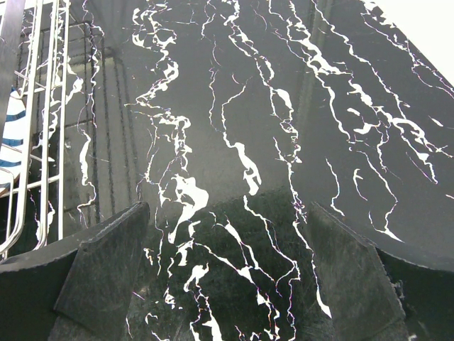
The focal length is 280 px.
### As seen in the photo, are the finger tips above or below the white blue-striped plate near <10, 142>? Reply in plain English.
In the photo, the finger tips are below the white blue-striped plate near <10, 142>.

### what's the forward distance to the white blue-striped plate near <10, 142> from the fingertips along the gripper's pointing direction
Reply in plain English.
Roughly 96 millimetres ahead of the tips.

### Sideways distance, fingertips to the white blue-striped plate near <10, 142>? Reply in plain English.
Roughly 191 millimetres left for the white blue-striped plate near <10, 142>.

